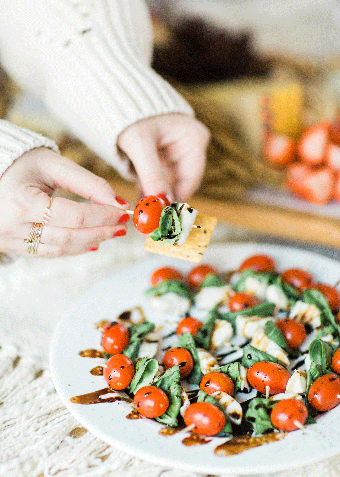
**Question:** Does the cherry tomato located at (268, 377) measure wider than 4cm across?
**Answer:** nope

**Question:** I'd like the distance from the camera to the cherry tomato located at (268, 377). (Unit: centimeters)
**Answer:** Its depth is about 38.6cm.

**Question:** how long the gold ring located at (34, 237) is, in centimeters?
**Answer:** It comes to about 2.0cm.

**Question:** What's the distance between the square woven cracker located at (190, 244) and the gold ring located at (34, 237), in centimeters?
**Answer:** Somewhere around 10.9cm.

